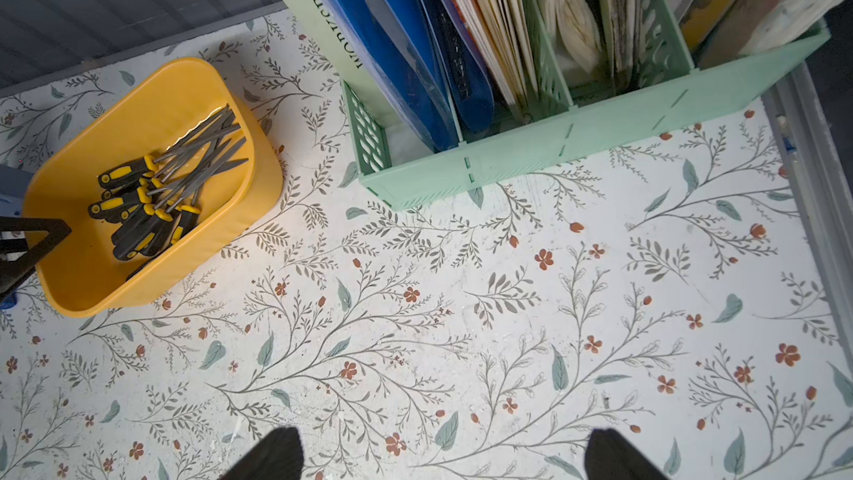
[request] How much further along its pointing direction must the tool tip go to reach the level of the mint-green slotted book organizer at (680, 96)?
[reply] Roughly 8.3 in.
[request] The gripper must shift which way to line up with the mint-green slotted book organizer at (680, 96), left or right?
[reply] Right!
